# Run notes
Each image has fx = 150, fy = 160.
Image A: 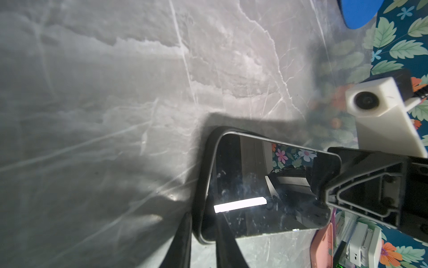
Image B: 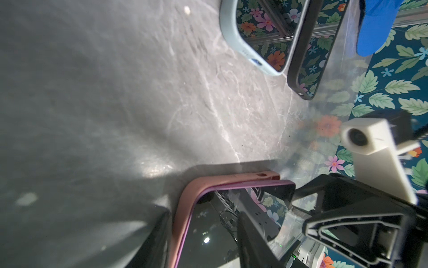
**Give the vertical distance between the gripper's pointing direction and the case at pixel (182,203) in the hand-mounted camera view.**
Around 11mm up, I think.

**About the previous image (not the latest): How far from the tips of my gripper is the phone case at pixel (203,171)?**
I'd put it at 29mm.

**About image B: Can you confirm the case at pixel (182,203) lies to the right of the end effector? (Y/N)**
N

